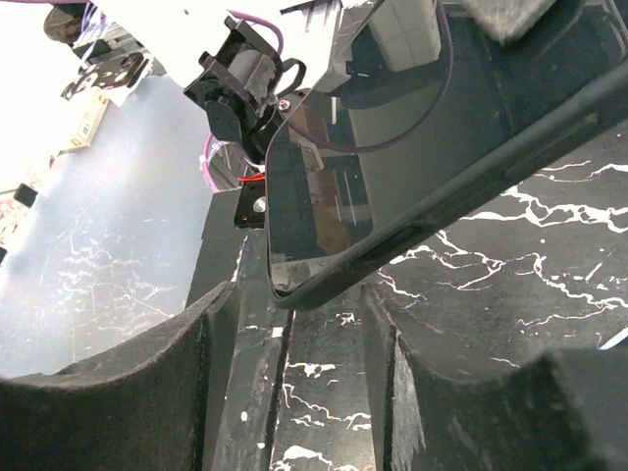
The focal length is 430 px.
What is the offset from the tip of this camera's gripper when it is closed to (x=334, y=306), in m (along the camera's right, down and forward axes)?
(0.024, 0.043, 0.222)

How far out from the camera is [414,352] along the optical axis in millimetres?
81

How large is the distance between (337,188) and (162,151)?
0.55 meters

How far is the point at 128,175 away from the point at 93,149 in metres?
0.13

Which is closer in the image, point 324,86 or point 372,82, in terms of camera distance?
point 372,82

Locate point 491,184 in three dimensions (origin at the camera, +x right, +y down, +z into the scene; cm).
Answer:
(3.6, -1.0, 8.5)

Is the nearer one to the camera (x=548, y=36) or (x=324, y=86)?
(x=548, y=36)

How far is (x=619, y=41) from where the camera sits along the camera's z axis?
0.06 m

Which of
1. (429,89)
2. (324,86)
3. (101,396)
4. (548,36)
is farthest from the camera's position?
(324,86)

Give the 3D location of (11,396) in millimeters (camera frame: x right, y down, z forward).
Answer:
(-31, 16, 43)

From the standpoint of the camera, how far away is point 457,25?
0.311ft

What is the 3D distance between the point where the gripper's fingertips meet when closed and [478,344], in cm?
21.2

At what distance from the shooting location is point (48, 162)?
0.73m

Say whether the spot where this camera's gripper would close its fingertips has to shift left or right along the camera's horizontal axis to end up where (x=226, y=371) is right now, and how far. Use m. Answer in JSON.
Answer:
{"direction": "left", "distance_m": 0.020}

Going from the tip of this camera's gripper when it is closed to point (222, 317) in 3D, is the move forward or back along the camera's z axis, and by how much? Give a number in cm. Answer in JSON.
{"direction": "back", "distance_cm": 2.7}

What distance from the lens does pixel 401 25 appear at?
11.5cm

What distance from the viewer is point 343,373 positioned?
13.29 inches

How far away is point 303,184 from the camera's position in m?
0.14

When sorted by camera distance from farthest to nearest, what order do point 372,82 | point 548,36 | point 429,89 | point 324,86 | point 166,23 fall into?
point 166,23, point 324,86, point 372,82, point 429,89, point 548,36

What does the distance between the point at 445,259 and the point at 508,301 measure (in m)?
0.06

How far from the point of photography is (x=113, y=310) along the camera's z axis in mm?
483

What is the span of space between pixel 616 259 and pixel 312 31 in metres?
0.49

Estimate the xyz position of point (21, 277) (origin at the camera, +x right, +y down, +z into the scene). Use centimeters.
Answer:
(-41.0, 5.9, 59.6)

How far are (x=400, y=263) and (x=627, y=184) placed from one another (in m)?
0.18

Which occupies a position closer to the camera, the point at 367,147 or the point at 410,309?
the point at 367,147

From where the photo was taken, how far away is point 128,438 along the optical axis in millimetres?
62

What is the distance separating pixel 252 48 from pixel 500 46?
0.35 meters
